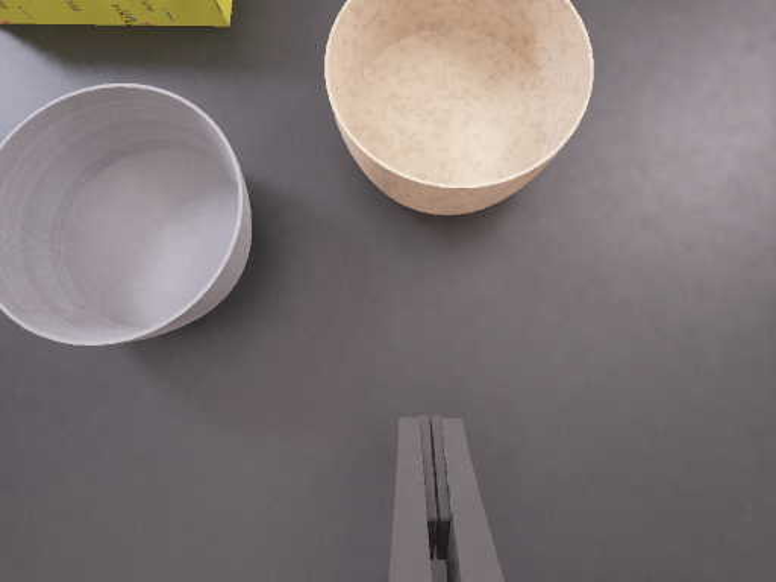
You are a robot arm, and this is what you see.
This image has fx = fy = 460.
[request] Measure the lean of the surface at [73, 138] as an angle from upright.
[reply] 13 degrees
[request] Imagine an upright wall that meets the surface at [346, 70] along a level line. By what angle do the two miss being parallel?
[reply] 8 degrees
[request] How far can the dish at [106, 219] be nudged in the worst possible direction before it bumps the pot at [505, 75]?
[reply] 4.2 cm
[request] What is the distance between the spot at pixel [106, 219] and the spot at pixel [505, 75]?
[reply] 19.8 cm
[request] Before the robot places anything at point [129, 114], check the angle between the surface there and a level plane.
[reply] 78 degrees
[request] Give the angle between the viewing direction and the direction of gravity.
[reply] 11 degrees
